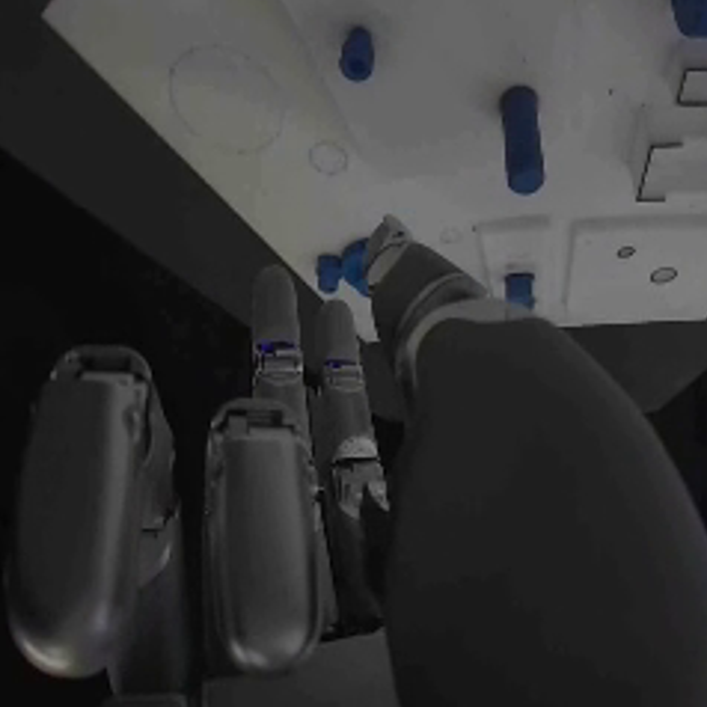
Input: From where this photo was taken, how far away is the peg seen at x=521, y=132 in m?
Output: 0.147 metres
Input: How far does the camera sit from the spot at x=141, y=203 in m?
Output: 0.274 metres
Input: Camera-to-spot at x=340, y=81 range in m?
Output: 0.166 metres
